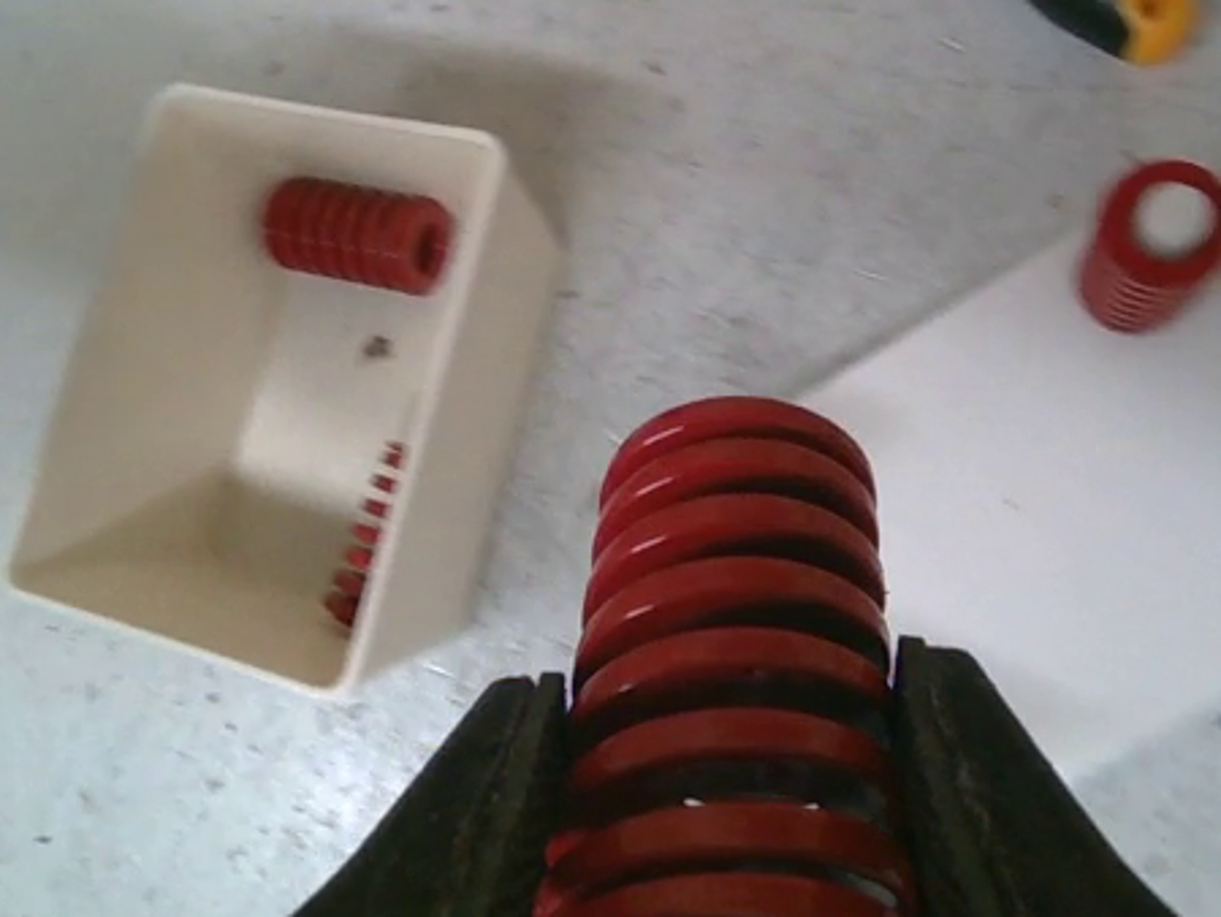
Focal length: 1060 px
1. How much is the width of the white box @ (237, 394)?
4.7 in.
2. Compute the norm of the vector from the red spring @ (329, 229) to the white box @ (237, 394).
2.6 in.
